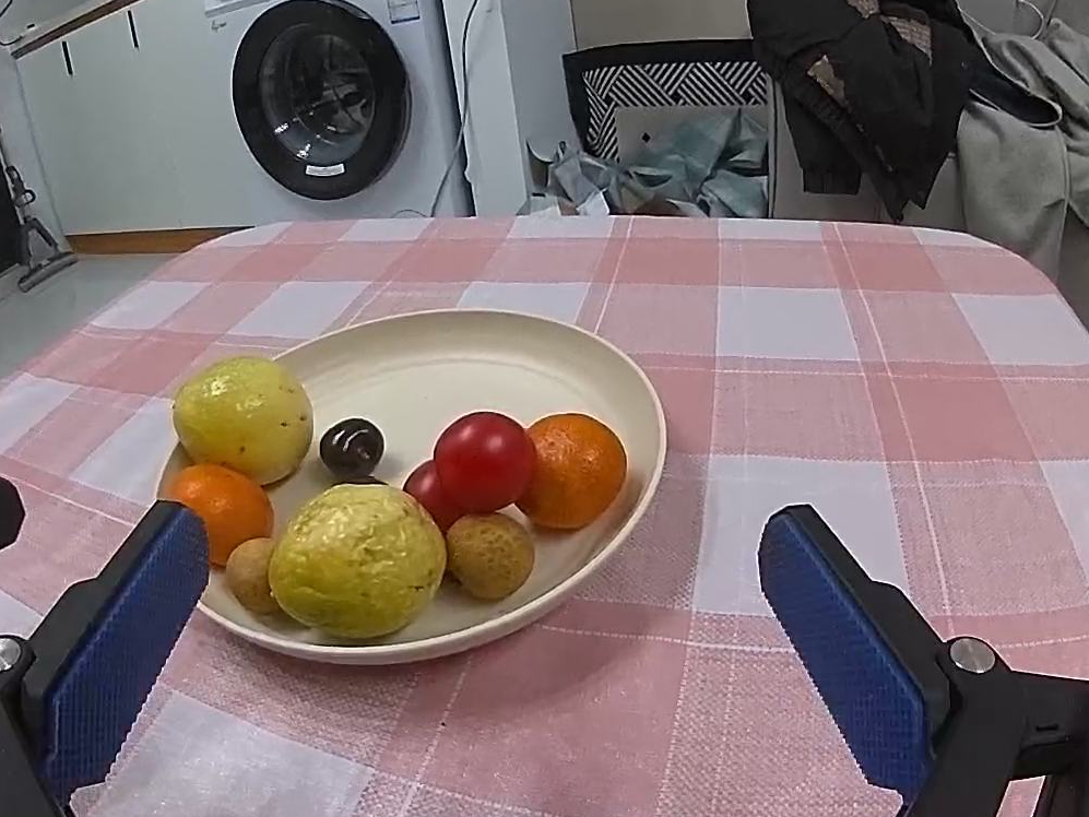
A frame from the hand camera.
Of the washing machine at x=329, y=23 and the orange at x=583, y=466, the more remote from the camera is the washing machine.
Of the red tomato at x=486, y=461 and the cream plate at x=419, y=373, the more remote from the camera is the cream plate.
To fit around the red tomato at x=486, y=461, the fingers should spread 3.2 centimeters.
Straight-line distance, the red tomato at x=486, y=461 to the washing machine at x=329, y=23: 148.8 centimeters.
